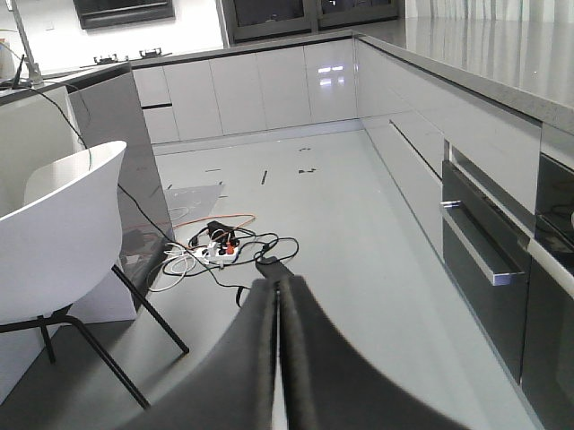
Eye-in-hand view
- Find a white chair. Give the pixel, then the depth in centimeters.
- [53, 234], 93.7 centimetres
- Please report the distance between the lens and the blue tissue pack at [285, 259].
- I don't see the blue tissue pack anywhere in the frame.
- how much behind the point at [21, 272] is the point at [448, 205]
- about 45.5 centimetres
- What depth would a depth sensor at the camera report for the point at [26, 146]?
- about 125.2 centimetres
